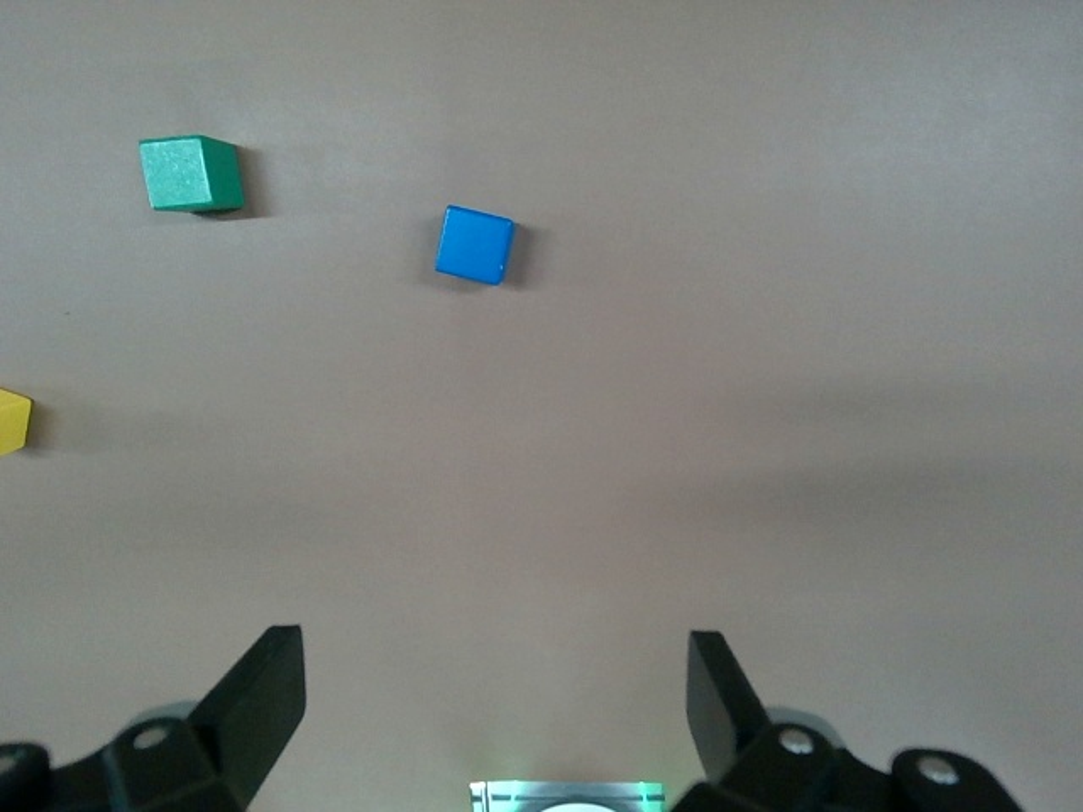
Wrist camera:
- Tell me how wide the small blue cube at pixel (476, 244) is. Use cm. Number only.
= 5.4
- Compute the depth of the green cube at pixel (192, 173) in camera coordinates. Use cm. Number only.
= 48.3
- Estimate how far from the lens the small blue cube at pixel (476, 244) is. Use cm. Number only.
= 48.6
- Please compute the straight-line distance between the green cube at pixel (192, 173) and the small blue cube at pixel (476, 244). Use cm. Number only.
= 21.8
